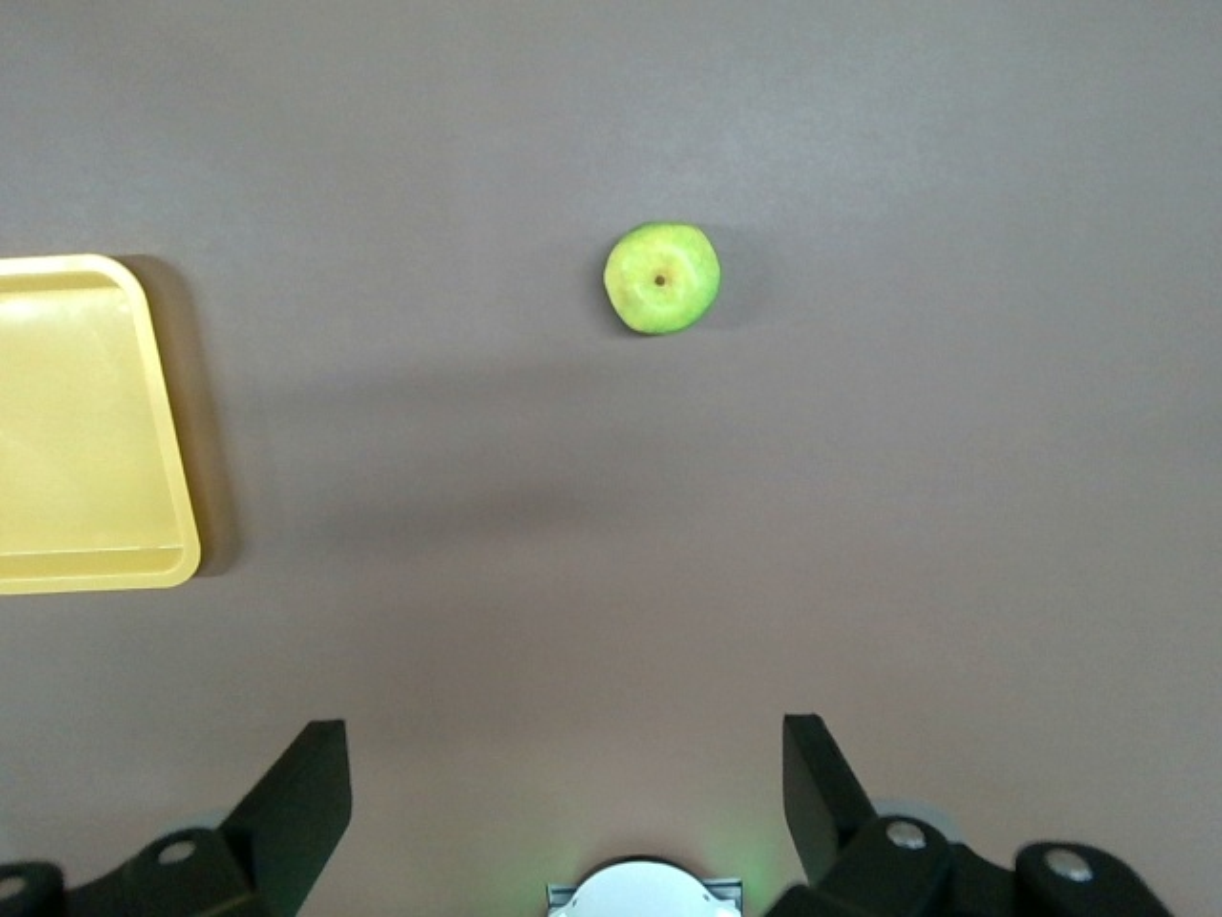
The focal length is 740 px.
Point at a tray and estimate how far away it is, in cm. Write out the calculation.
Location: (96, 505)
Edge pixels: (100, 256), (100, 589)
Size in pixels = 589 − 256 = 333 px
Actual size ≈ 26.8 cm
Depth = focal length × actual size / size in pixels = 740 × 26.8 / 333 = 59.6 cm
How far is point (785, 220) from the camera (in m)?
0.536
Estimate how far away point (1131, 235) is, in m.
0.530
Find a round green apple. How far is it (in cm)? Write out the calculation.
Location: (663, 272)
Edge pixels: (604, 278), (718, 278)
Size in pixels = 718 − 604 = 114 px
Actual size ≈ 7.7 cm
Depth = focal length × actual size / size in pixels = 740 × 7.7 / 114 = 50.0 cm
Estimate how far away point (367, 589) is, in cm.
62.8
